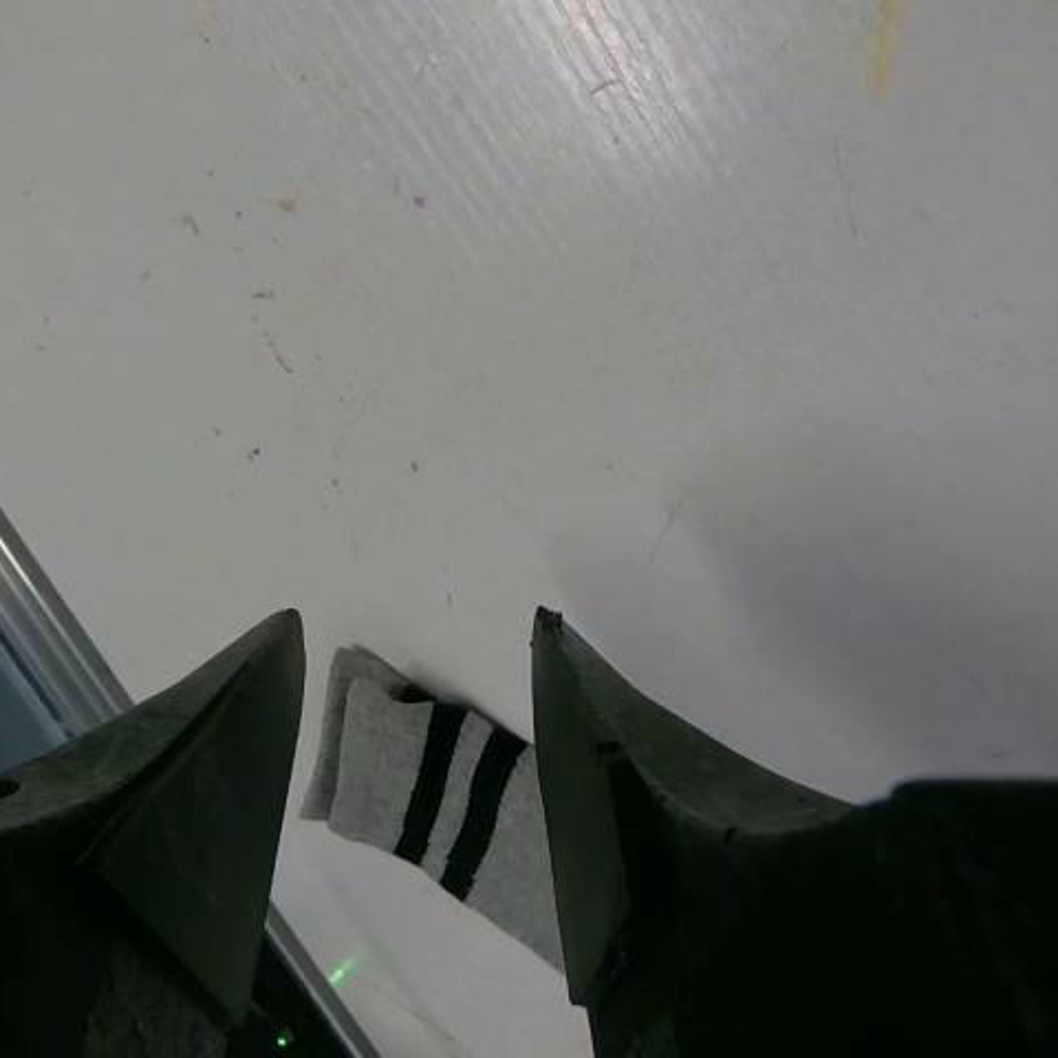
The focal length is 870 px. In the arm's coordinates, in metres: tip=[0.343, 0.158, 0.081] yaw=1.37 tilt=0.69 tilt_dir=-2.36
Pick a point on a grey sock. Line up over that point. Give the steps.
Grey sock: pixel (430, 783)
Where the gripper would land: (597, 482)
Error right in the image ≈ -0.040 m
Error up in the image ≈ -0.108 m
Image right, in the arm's axes = (cos(yaw), sin(yaw)) = (cos(1.37), sin(1.37)) = (0.199, 0.980)
Image up, in the arm's axes = (-sin(yaw), cos(yaw)) = (-0.980, 0.199)
Move = error right · image right + error up · image up = -0.040 · (0.199, 0.980) + (-0.108) · (-0.980, 0.199) = (0.098, -0.061) m
Target = tip + move = (0.343, 0.158) + (0.098, -0.061) = (0.441, 0.097) m
Length of the move = √(0.098² + (-0.061)²) = 0.115 m
Lined up before the move (within 0.02 m)? 0.115 ≥ 0.02, so no
